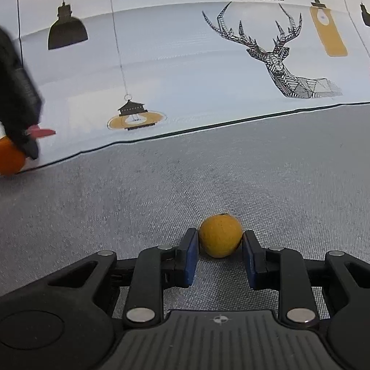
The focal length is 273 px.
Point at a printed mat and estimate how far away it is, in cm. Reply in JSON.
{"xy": [187, 49], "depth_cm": 35.3}
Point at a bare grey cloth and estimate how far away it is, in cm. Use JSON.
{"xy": [333, 191], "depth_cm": 20.4}
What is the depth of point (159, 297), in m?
0.065
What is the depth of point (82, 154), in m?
0.230
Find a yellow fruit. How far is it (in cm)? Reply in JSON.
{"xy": [220, 236], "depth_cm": 13.1}
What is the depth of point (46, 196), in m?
0.183
